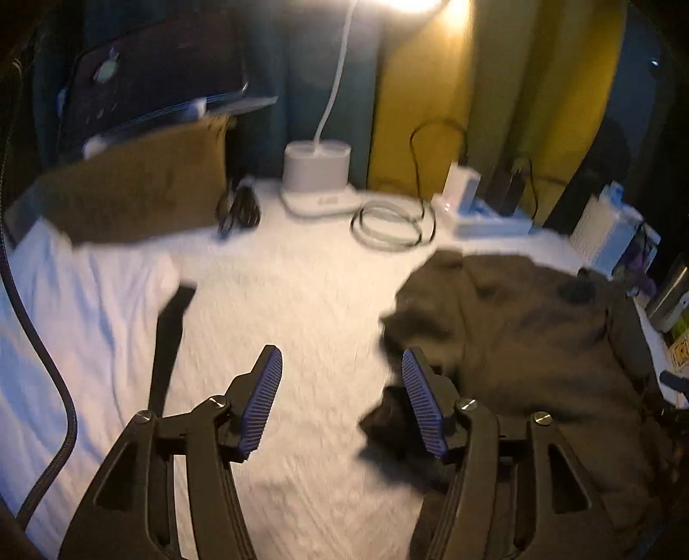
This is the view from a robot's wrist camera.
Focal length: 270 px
Please verify whether the lens is less than 20 inches from pixel [324, 211]. Reply YES or NO. -> YES
Hey, which is nearer the camera, pixel [316, 428] or pixel [420, 68]? Tell me briefly. -> Should be pixel [316, 428].
As seen in the photo, which lies farther from the camera: pixel [302, 143] or pixel [160, 303]? Answer in a sentence. -> Pixel [302, 143] is the more distant one.
Please tell me the depth of pixel [479, 326] as seen from the camera. Use inches. Tell me briefly. -> 8.3 inches or so.
I'd like the distance from the camera to pixel [449, 294]. Use inches. Tell me briefly. -> Roughly 9.5 inches from the viewpoint.
